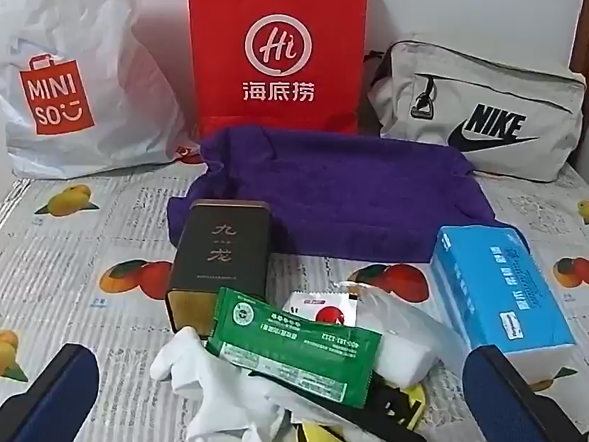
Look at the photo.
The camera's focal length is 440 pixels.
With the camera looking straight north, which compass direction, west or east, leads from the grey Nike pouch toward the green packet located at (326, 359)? West
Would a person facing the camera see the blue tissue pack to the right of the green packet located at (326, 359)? No
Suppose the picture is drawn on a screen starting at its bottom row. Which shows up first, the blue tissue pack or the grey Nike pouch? The blue tissue pack
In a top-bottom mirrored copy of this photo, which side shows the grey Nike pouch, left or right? Right
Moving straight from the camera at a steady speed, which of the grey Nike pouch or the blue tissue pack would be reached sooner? The blue tissue pack
